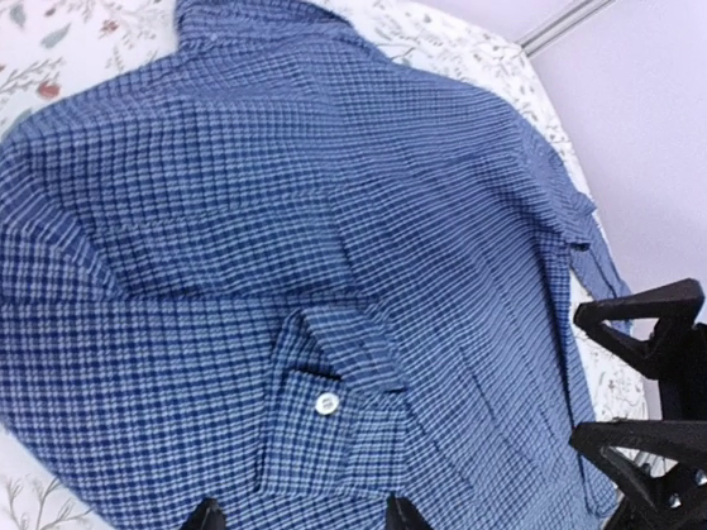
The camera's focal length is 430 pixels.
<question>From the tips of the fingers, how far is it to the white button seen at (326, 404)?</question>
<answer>The fingertips are 14.6 centimetres from the white button seen at (326, 404).</answer>
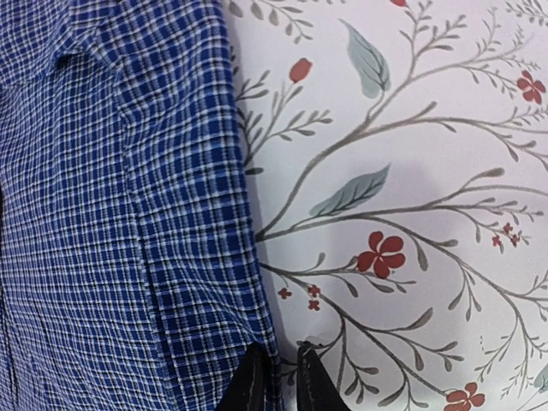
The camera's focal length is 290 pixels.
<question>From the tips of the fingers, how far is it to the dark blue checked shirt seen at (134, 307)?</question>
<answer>The fingertips are 6.0 centimetres from the dark blue checked shirt seen at (134, 307).</answer>
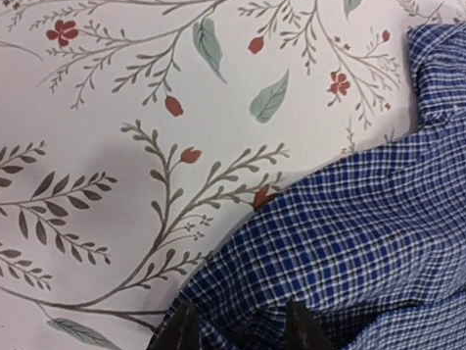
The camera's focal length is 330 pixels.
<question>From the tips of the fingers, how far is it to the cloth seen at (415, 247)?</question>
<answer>The fingertips are 9.5 centimetres from the cloth seen at (415, 247).</answer>
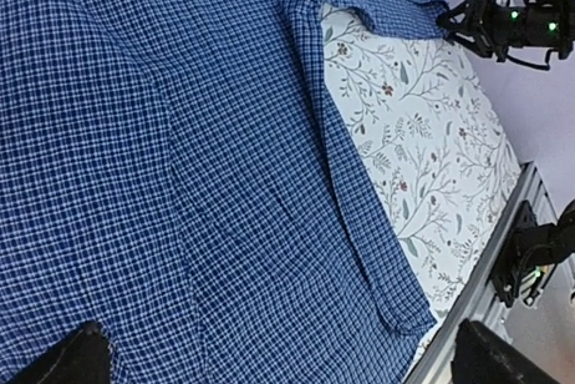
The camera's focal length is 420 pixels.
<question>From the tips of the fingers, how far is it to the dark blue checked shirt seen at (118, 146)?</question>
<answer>The fingertips are 21.3 centimetres from the dark blue checked shirt seen at (118, 146).</answer>
